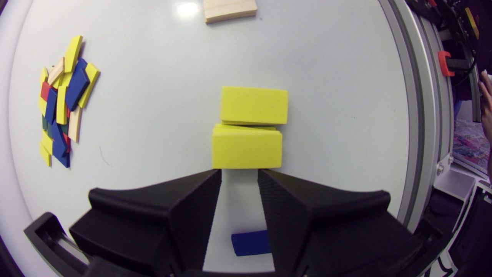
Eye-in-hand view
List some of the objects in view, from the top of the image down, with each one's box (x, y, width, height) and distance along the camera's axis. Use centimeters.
1. light wooden block: [203, 0, 55, 24], 10.9 cm
2. yellow block: [220, 87, 68, 38], 10.6 cm
3. yellow block: [212, 129, 70, 40], 11.0 cm
4. blue block: [231, 230, 40, 26], 12.1 cm

